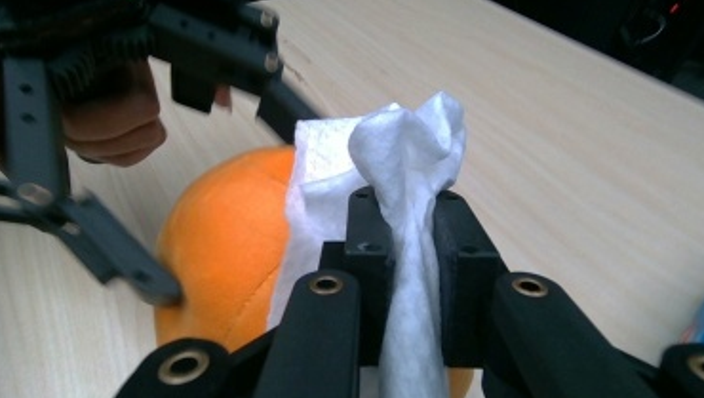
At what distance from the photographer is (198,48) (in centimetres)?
15.4

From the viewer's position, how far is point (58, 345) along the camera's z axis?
0.21 metres

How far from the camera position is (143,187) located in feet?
0.97

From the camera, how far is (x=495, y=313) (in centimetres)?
6.6

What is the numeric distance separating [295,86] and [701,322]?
342 millimetres

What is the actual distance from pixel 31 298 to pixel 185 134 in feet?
0.51

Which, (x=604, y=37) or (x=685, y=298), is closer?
(x=685, y=298)

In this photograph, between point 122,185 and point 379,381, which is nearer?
point 379,381

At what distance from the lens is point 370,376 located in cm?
7.9

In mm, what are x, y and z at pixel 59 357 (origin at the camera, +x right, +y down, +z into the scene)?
(-146, 79, 211)

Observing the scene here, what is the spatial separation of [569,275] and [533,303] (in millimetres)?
225

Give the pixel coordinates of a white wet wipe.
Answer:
[406, 244]

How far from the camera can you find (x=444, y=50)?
461mm

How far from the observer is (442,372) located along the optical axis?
77 mm

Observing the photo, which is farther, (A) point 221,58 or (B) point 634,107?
(B) point 634,107

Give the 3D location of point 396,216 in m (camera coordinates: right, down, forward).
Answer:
(0.010, 0.004, 0.089)

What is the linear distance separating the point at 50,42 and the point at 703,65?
7.716 ft

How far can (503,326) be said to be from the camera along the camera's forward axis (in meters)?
0.06
